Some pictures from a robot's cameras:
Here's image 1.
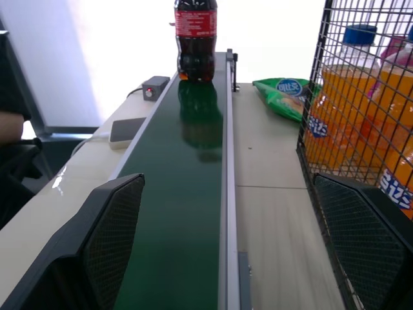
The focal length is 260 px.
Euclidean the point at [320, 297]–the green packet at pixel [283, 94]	14.0 in.
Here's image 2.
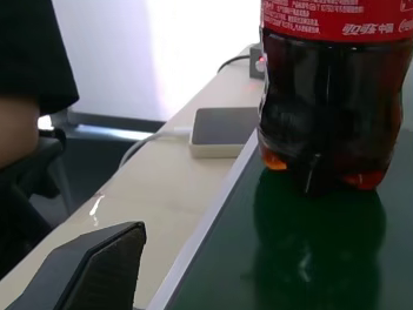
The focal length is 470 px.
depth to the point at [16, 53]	20.3 in.
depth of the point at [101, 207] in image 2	13.3 in.
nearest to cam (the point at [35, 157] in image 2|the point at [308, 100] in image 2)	The point at [308, 100] in image 2.
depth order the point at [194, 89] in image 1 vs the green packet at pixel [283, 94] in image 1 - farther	The green packet at pixel [283, 94] in image 1.
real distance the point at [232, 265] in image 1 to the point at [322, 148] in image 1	8.8 in.
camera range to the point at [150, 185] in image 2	14.0 in.
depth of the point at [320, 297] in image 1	7.6 in.
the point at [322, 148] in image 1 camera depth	12.0 in.
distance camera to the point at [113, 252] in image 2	3.3 in.
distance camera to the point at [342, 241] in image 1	3.3 in.
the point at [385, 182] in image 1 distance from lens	8.1 in.
